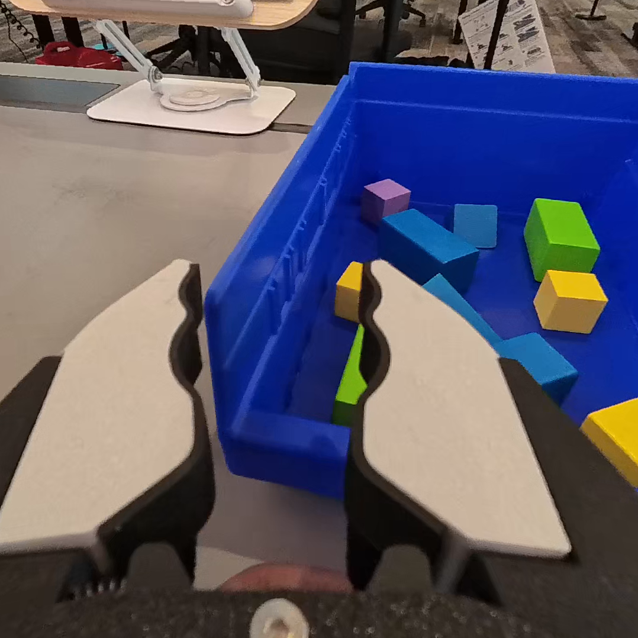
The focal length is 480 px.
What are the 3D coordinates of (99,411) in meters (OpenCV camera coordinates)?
(-0.037, 0.015, 0.078)

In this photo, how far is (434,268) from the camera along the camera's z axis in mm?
292

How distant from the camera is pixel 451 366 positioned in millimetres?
92

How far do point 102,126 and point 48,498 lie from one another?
0.56m

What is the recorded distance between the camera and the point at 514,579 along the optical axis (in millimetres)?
61

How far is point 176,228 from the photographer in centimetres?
36.4

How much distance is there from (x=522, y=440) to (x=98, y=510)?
0.211ft

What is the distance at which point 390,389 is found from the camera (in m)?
0.09

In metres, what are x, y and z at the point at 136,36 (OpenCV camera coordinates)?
(-1.491, -2.296, 3.680)

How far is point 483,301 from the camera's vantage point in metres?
0.31

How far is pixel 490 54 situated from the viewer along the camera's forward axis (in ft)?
6.35

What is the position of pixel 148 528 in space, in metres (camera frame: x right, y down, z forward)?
(-0.024, 0.029, 0.066)

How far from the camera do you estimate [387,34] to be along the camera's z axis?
127.2 centimetres

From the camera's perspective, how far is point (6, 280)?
1.011 feet
